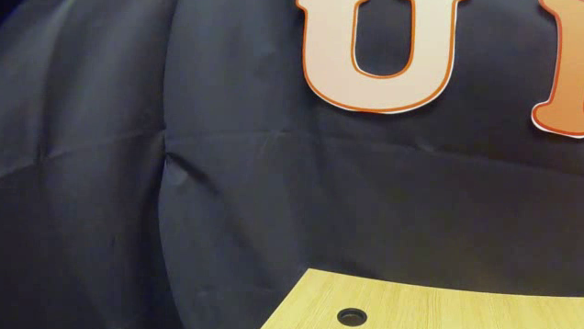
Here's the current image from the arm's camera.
> Do you think the spot at (567, 43) or the spot at (286, 323) is closer to the camera?
the spot at (567, 43)
> I need to know: is the spot at (518, 154) nearer the camera than the spot at (157, 255) is?
yes
> What distance separates the spot at (286, 323) from the spot at (157, 255) (cm)?
33.8 centimetres
> Judge whether the spot at (338, 98) lies more than 100 centimetres away from the camera.
no
> Which sits in front relative to the camera, the spot at (227, 255) or the spot at (481, 110)?
the spot at (481, 110)
